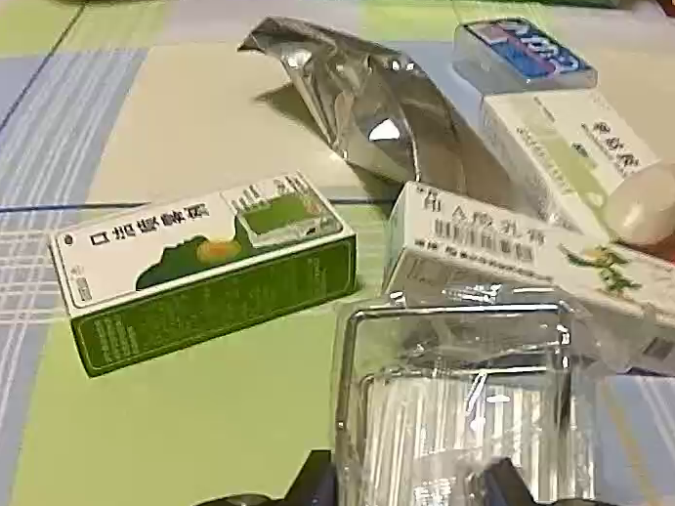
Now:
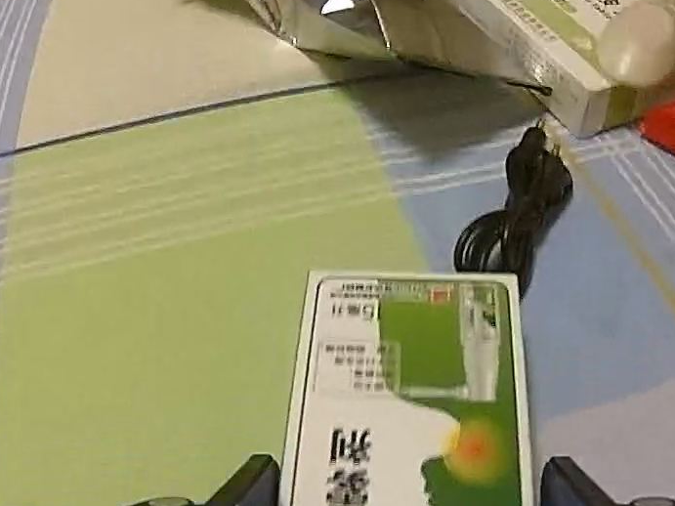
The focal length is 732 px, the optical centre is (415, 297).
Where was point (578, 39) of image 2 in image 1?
[592, 194]
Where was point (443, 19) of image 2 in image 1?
[474, 160]
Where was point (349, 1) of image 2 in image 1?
[395, 131]
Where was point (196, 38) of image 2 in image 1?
[261, 136]
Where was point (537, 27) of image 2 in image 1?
[558, 178]
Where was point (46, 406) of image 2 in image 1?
[74, 430]
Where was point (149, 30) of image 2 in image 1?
[220, 121]
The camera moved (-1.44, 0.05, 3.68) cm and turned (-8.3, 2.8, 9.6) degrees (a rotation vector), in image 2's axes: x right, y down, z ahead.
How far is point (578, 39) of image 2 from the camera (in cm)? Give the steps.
Match in image 1: (592, 194)
Lens distortion: too large to triangulate
Estimated depth: about 28.1 cm
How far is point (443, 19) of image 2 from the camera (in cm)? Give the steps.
Match in image 1: (474, 160)
Lens distortion: too large to triangulate
Estimated depth: about 26.0 cm
